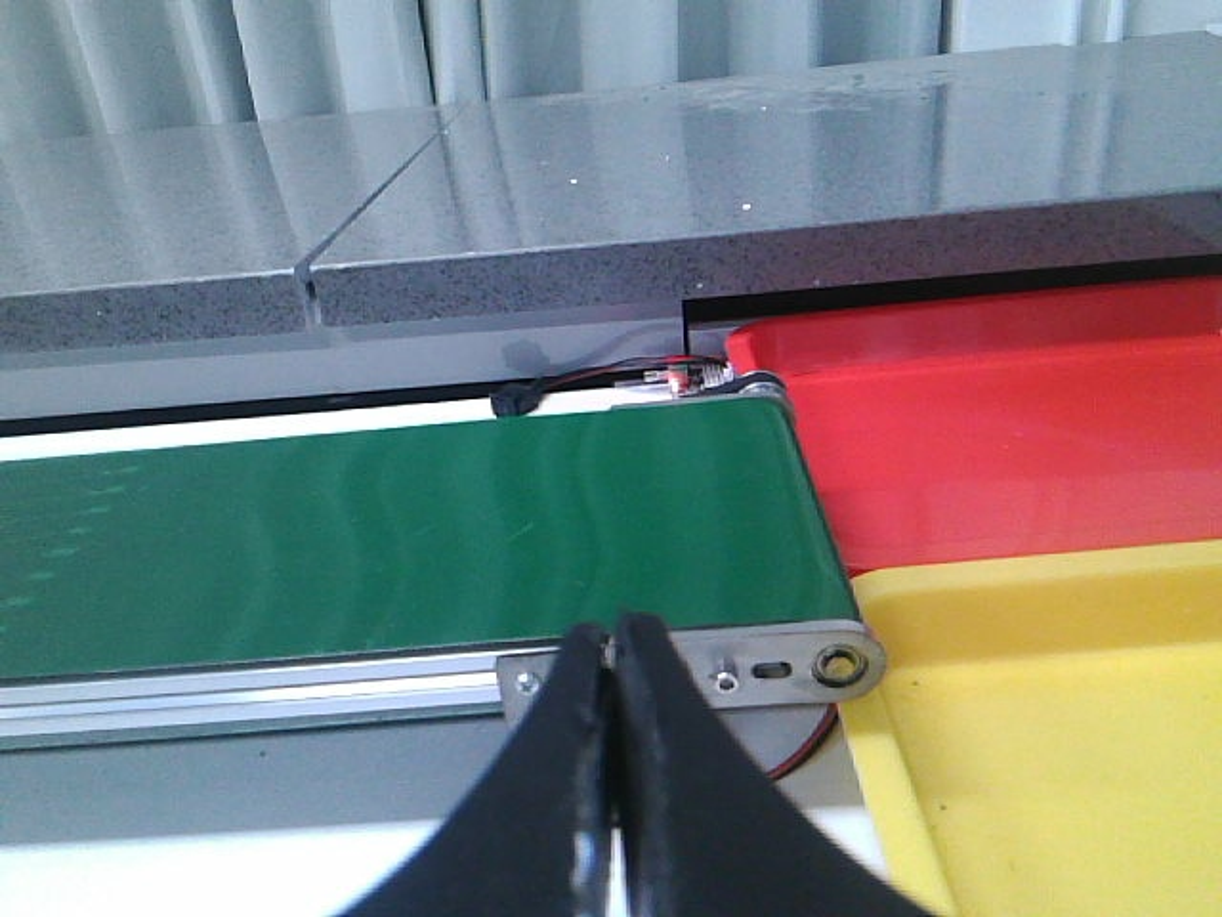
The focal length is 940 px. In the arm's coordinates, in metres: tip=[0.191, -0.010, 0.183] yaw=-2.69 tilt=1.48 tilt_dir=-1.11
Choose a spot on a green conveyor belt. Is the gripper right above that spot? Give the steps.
Green conveyor belt: at (524, 526)
Spot straight below the gripper: below the picture
Error right in the picture ≈ -0.043 m
Error up in the picture ≈ 0.203 m
Picture right, in the arm's axes = (cos(yaw), sin(yaw)) = (cos(-2.69), sin(-2.69)) = (-0.900, -0.436)
Picture up, in the arm's axes = (-sin(yaw), cos(yaw)) = (0.436, -0.900)
Move = error right × picture right + error up × picture up = -0.043 × (-0.900, -0.436) + 0.203 × (0.436, -0.900) = (0.127, -0.164) m
Target = tip + move = (0.191, -0.010) + (0.127, -0.164) = (0.318, -0.174) m
Distance to move = √(0.127² + (-0.164)²) = 0.207 m
Lined up (within 0.02 m)? 0.207 ≥ 0.02, so no
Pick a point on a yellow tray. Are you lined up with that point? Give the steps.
Yellow tray: at (1037, 736)
Spot straight below the gripper: below the picture
Error right in the picture ≈ 0.127 m
Error up in the picture ≈ 0.153 m
Picture right, in the arm's axes = (cos(yaw), sin(yaw)) = (cos(-2.69), sin(-2.69)) = (-0.900, -0.436)
Picture up, in the arm's axes = (-sin(yaw), cos(yaw)) = (0.436, -0.900)
Move = error right × picture right + error up × picture up = 0.127 × (-0.900, -0.436) + 0.153 × (0.436, -0.900) = (-0.048, -0.193) m
Target = tip + move = (0.191, -0.010) + (-0.048, -0.193) = (0.143, -0.203) m
Distance to move = √((-0.048)² + (-0.193)²) = 0.199 m
Lined up (within 0.02 m)? 0.199 ≥ 0.02, so no
